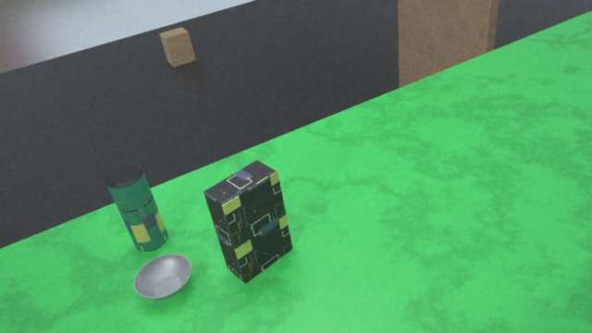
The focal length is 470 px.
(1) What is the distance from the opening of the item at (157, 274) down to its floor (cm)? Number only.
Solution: 2
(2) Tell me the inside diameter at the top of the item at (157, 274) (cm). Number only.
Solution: 8
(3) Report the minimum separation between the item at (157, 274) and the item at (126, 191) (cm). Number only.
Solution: 4
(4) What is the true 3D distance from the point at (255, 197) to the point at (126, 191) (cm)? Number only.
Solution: 20
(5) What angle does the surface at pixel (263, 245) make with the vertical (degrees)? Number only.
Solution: 0
